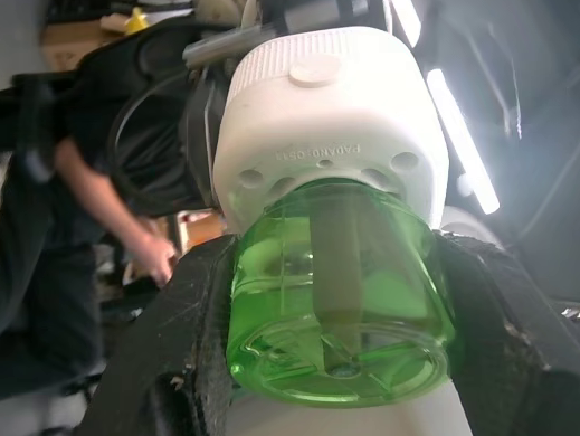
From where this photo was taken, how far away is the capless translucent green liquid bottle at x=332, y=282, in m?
Depth: 0.073 m.

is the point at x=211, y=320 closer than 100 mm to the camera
yes

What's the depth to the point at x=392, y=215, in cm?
About 8.4 cm.

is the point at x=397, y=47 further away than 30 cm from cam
no

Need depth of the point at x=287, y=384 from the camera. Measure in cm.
Estimated at 8.4 cm.

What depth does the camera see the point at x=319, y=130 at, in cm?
Approximately 8.8 cm.

